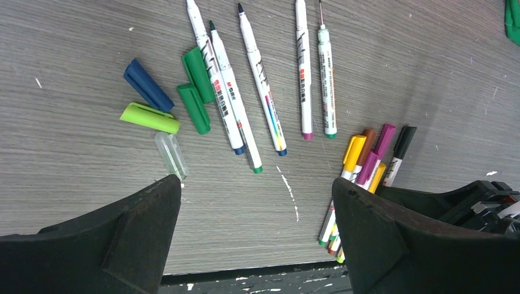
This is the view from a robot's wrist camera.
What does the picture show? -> Uncapped white markers, loose caps and a group of capped markers lie on a gray wood-grain surface, with dark gripper fingers at the bottom.
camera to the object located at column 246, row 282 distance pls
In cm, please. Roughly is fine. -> 30 centimetres
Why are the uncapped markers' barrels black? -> They aren't; the barrels are white.
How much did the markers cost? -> Can't tell from the photo.
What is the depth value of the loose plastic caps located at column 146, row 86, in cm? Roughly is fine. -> 19 centimetres
